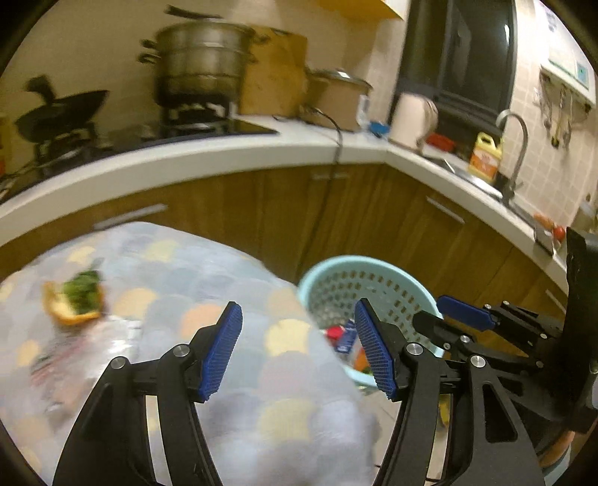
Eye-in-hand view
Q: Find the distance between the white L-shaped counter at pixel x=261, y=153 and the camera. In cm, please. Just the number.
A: 43.6
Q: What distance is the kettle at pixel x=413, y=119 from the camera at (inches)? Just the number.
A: 28.4
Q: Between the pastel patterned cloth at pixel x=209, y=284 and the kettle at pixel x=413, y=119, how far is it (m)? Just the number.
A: 0.907
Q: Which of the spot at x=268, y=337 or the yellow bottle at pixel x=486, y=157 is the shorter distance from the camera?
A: spot at x=268, y=337
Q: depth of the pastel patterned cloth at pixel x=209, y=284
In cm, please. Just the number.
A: 26.5
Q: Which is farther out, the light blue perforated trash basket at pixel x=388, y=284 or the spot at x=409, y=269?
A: spot at x=409, y=269
